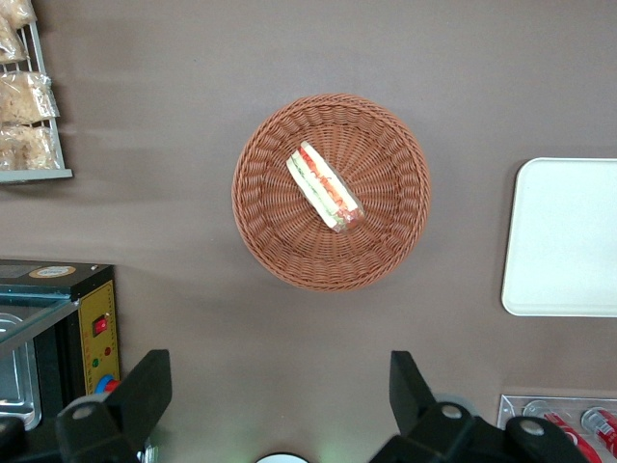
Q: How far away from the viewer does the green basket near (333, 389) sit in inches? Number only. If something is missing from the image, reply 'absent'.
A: absent
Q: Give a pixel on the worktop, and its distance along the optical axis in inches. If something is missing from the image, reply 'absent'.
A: (193, 59), 22.4 inches
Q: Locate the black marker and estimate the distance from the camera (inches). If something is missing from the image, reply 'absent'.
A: absent
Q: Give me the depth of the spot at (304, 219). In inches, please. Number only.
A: 23.8
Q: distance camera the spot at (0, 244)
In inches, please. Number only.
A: 25.0
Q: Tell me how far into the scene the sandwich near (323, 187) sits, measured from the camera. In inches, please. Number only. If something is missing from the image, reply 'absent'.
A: 19.9
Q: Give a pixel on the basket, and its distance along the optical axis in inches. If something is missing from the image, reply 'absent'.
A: (279, 255), 23.6 inches
